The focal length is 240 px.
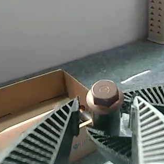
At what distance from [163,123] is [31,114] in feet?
1.022

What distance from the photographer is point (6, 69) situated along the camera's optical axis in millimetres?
493

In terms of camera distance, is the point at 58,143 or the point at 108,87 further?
the point at 108,87

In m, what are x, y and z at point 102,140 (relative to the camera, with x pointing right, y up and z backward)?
(0.012, -0.034, -0.142)

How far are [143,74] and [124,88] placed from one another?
0.066 metres

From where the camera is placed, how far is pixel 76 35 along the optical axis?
1.799 feet

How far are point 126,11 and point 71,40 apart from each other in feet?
0.563

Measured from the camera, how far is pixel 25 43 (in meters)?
0.491

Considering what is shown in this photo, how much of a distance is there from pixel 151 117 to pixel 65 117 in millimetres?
40

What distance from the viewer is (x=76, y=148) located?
0.296 metres

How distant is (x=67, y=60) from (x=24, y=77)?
11.0 centimetres

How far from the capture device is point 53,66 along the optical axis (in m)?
0.549

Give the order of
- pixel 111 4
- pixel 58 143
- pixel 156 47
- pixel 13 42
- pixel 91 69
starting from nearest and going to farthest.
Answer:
1. pixel 58 143
2. pixel 13 42
3. pixel 91 69
4. pixel 111 4
5. pixel 156 47

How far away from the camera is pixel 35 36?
496 millimetres

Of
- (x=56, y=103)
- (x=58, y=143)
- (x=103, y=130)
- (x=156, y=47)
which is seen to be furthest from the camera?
(x=156, y=47)

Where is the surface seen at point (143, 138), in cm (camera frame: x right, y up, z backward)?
(2.6, -2.4, -9.9)

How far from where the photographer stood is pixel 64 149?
9.7cm

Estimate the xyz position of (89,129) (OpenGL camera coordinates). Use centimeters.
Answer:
(0.5, -3.0, -15.0)

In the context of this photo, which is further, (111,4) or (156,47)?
(156,47)

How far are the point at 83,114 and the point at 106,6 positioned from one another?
0.311m

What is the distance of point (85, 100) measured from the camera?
0.366 metres

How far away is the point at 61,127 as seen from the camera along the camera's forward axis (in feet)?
0.327

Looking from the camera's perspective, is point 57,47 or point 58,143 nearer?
point 58,143
